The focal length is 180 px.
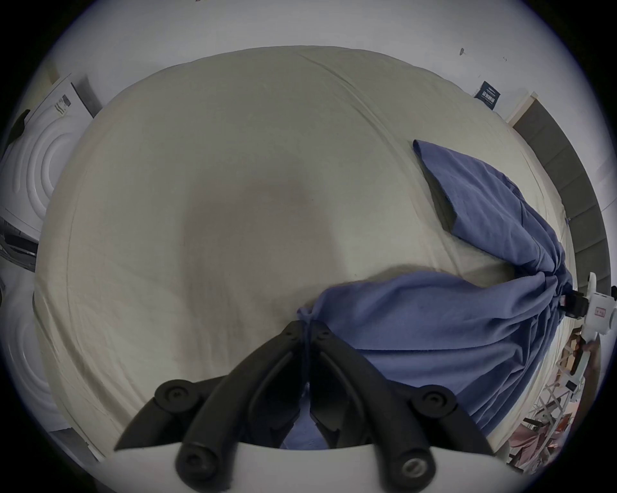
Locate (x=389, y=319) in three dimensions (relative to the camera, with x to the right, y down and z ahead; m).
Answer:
(0.054, 0.048, 0.108)

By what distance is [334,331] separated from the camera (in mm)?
108

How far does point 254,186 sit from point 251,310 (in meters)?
0.098

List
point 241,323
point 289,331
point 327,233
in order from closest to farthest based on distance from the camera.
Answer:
1. point 289,331
2. point 241,323
3. point 327,233

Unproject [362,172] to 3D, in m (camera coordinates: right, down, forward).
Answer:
(0.050, -0.069, 0.154)

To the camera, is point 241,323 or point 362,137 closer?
point 241,323

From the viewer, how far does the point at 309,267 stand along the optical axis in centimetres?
12.6

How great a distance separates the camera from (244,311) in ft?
0.375

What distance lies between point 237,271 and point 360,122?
20.8 cm

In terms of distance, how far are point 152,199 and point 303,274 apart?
0.542 ft

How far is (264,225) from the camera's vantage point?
13.3cm

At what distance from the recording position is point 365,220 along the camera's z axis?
0.459ft

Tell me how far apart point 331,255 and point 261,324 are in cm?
6.9

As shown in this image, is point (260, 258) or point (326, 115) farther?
point (326, 115)

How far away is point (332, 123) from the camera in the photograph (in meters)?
0.174

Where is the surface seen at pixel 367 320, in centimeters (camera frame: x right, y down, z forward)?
(3.8, 4.7, 10.9)

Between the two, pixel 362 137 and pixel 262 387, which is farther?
pixel 362 137

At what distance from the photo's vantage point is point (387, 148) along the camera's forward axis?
16.8cm

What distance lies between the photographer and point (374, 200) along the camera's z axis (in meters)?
0.146

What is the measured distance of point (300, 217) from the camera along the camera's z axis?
0.137m

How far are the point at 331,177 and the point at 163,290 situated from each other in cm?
16.9

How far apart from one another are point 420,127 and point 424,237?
0.180 metres

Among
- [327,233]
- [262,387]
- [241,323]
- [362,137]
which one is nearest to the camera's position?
[262,387]
